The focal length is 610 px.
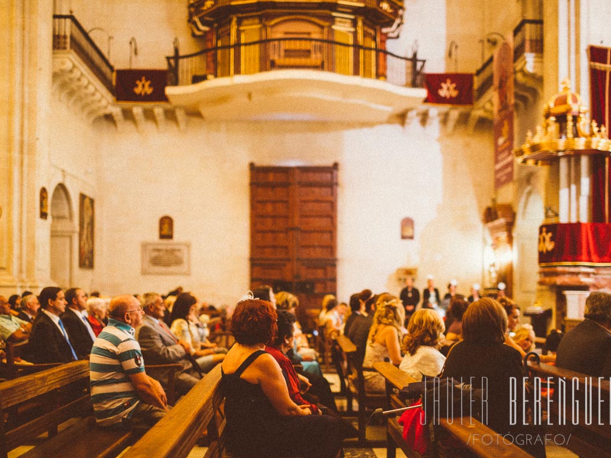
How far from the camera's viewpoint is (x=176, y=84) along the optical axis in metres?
14.8

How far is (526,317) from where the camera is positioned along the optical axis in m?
13.3

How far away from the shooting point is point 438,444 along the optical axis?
3.25 metres

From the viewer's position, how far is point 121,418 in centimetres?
387

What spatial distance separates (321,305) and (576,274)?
6.90 meters

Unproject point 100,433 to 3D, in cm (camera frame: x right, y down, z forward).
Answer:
(-130, 129, 385)

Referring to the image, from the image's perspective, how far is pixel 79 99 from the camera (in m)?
13.8

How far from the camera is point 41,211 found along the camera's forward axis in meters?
11.3

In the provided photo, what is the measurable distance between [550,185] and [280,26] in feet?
24.3

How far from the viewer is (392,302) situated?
5.65 m

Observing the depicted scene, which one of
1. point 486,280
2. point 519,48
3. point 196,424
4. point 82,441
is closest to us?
point 196,424

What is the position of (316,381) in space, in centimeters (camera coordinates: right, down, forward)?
(10, 139, 556)

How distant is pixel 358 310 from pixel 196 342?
2.13 metres

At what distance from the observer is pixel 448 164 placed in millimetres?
15948

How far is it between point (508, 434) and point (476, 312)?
0.65m

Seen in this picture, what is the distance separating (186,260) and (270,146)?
12.0 feet

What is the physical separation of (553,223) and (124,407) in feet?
26.4

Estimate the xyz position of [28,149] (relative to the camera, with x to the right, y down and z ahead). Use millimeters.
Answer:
(-5009, -1436, 10959)

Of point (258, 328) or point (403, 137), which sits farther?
point (403, 137)

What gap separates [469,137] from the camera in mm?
15965

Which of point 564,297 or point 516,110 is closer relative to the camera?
point 564,297

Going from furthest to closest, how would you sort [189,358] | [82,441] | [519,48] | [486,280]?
[486,280], [519,48], [189,358], [82,441]

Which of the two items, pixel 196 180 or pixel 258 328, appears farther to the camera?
pixel 196 180
